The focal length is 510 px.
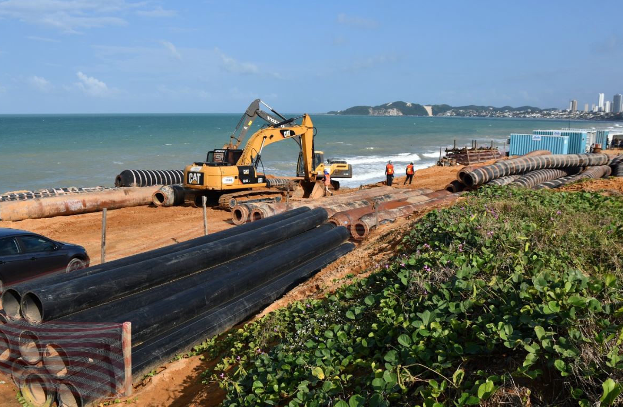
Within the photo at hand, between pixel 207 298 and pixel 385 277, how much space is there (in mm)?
3105

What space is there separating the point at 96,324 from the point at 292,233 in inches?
251

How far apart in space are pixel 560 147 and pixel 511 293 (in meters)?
40.2

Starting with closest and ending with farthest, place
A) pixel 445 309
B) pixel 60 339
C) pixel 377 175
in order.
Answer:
pixel 445 309, pixel 60 339, pixel 377 175

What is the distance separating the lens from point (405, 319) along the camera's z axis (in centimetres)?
504

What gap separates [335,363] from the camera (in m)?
4.87

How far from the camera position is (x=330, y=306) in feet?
21.4

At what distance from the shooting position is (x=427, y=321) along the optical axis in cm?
464

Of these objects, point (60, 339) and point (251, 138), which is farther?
point (251, 138)

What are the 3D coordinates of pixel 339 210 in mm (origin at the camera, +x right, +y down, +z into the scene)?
(878, 221, 16375)

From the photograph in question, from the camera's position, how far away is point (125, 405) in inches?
245

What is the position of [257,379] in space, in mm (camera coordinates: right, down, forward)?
(-536, 1757, 5087)

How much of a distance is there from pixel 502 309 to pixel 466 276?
80cm

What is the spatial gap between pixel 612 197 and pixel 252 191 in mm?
14348

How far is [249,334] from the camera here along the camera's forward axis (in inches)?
279

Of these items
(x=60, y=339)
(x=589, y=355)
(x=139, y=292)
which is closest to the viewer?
(x=589, y=355)

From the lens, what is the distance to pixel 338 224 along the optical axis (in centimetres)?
1421

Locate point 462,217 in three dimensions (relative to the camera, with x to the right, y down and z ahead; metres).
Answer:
(2.46, 0.23, 8.39)

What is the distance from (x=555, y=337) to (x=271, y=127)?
20565 millimetres

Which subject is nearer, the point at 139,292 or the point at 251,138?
the point at 139,292

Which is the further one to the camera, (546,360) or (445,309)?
(445,309)

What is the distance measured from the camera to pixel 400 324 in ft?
16.2

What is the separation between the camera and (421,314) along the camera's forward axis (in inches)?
186
